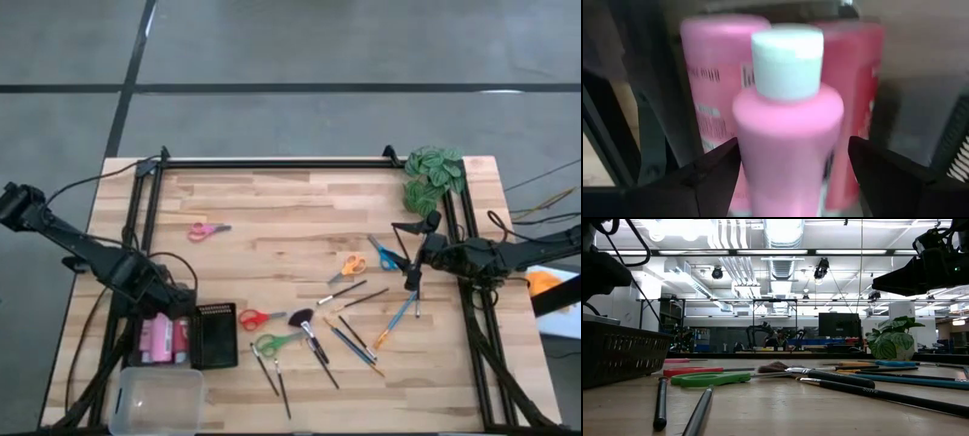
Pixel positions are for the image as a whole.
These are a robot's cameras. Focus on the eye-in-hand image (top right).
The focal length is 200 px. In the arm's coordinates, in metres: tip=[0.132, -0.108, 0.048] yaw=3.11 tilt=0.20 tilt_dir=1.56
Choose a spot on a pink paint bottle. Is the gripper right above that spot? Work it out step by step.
Pink paint bottle: pixel (787, 132)
Going straight down, the gripper lands at: (790, 96)
Gap right in the picture ≈ -0.007 m
Gap up in the picture ≈ 0.031 m (measured parallel to the ground, though from here the point appears below the landing spot)
Picture right, in the arm's axes = (cos(yaw), sin(yaw)) = (cos(3.11), sin(3.11)) = (-1.000, 0.032)
Picture up, in the arm's axes = (-sin(yaw), cos(yaw)) = (-0.032, -1.000)
Move = gap right * picture right + gap up * picture up = -0.007 * (-1.000, 0.032) + 0.031 * (-0.032, -1.000) = (0.006, -0.031) m
Target = tip + move = (0.132, -0.108) + (0.006, -0.031) = (0.138, -0.139) m
Distance to move = sqrt(0.006^2 + (-0.031)^2) = 0.032 m
Lined up (within 0.02 m)? 0.032 >= 0.02, so no
